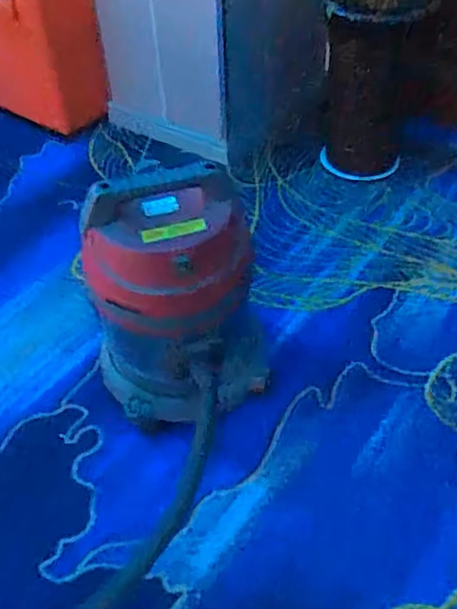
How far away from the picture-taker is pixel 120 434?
1.229m

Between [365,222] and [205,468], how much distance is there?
928 millimetres

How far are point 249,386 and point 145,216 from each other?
0.437 meters

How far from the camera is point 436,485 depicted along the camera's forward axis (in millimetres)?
1158

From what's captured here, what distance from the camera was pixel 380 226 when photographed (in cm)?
169.5

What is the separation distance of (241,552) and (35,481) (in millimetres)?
441

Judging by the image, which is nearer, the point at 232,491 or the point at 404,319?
the point at 232,491

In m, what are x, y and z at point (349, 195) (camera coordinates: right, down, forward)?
(0.366, -0.332, 1.776)

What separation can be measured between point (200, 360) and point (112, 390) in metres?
0.216

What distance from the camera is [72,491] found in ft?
3.853

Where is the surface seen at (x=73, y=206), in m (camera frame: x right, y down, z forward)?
(-0.473, -0.299, 1.776)

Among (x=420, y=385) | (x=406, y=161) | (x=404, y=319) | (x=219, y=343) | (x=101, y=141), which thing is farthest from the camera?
(x=101, y=141)

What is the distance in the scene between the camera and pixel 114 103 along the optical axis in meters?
2.075

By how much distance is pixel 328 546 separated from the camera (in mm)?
1070

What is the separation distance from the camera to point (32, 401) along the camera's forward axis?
4.279 feet

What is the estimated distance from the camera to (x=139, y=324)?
3.545 feet

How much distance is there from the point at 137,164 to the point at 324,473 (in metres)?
1.367

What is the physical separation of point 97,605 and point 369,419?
24.96 inches

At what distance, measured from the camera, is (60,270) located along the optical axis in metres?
1.563

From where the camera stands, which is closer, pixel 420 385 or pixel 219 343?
pixel 219 343

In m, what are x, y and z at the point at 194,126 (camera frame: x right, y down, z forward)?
(-0.113, -0.597, 1.941)

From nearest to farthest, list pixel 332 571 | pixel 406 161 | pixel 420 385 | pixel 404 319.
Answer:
pixel 332 571, pixel 420 385, pixel 404 319, pixel 406 161

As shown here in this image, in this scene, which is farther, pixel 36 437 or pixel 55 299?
pixel 55 299
